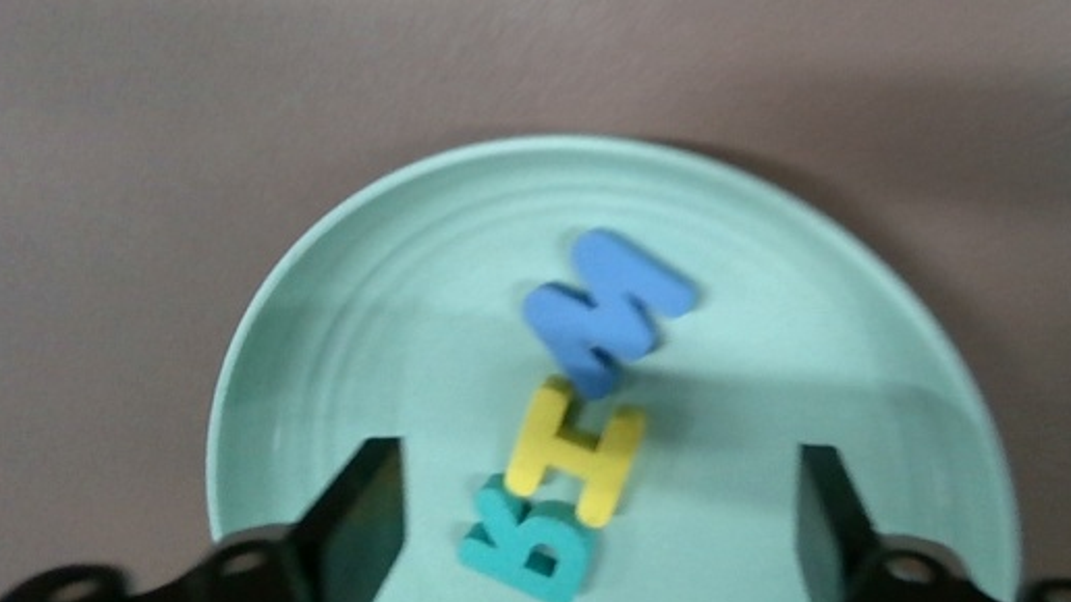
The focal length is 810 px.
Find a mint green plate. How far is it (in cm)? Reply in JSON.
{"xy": [385, 329], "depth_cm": 21.2}
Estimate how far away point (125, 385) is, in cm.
24.1
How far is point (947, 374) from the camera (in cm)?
17.2
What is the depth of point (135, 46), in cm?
22.1
